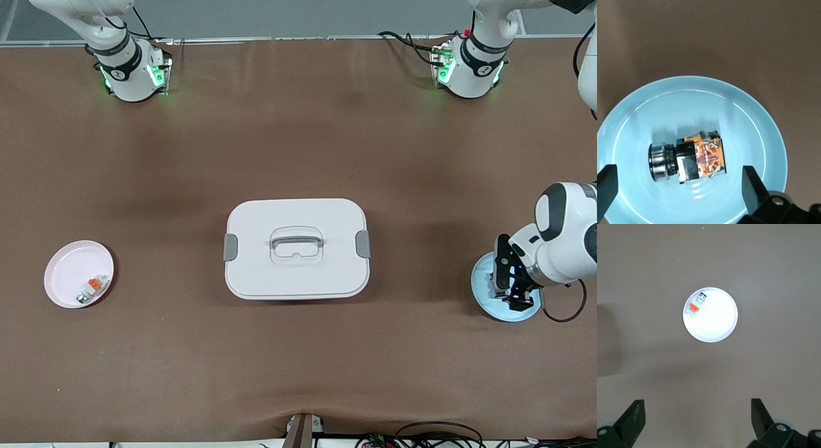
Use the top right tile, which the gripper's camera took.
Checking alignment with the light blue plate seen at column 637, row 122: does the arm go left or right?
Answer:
Left, judging by the image.
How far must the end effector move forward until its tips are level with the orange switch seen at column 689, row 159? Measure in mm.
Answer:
About 22 mm, forward only.
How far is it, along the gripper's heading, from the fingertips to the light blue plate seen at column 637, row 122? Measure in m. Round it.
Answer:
Around 0.04 m forward.
